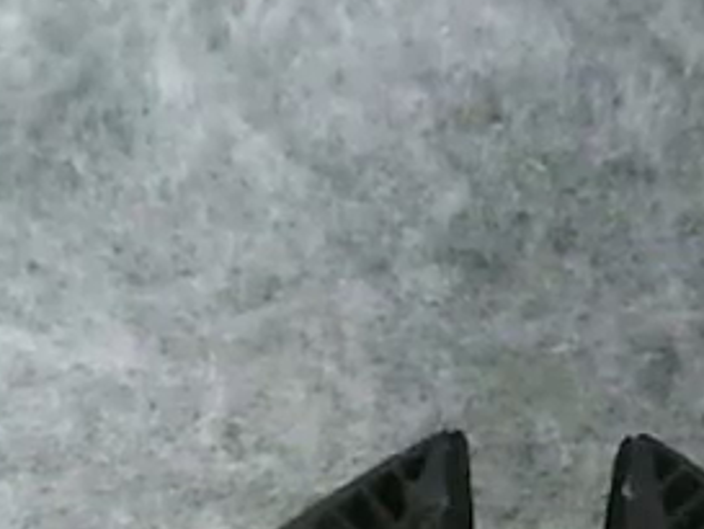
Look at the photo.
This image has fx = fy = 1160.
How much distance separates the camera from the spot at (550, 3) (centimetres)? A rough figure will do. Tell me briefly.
Somewhere near 13 cm.
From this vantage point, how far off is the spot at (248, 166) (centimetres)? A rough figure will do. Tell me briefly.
I'd estimate 14 cm.
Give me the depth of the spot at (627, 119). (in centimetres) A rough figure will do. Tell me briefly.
13 cm, roughly.
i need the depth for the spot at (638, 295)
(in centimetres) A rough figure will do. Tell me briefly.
13 cm, roughly.
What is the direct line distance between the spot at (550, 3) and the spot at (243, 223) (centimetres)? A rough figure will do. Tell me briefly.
Somewhere around 4 cm.
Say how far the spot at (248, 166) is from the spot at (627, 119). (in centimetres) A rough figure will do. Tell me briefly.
I get 4 cm.
